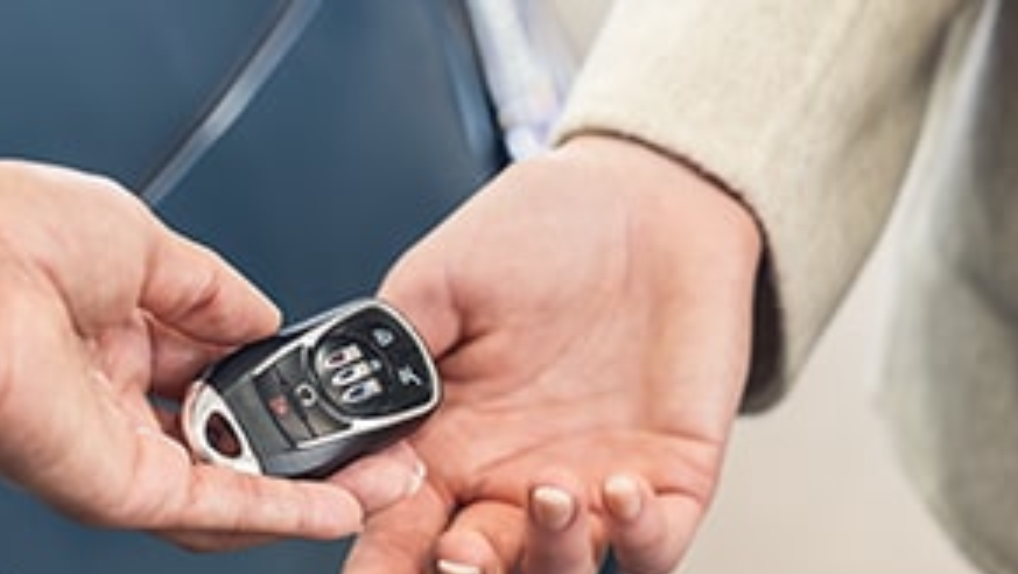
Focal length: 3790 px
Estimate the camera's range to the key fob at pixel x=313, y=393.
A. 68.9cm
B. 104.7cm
B. 104.7cm
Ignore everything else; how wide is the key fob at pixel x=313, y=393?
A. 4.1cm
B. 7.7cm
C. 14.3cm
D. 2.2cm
A. 4.1cm
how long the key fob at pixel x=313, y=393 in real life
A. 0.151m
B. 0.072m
B. 0.072m
